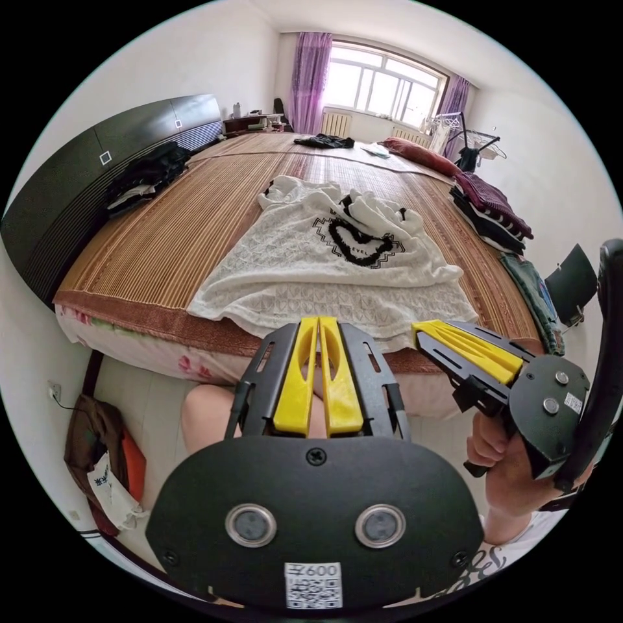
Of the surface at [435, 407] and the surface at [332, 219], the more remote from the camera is the surface at [332, 219].
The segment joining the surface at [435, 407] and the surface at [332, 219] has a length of 23 inches.
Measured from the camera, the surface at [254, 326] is 13 inches away.
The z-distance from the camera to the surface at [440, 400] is 13 inches.
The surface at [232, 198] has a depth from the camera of 22 inches.
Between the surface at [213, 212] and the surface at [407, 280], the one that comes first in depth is the surface at [407, 280].
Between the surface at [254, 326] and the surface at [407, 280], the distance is 14 inches.
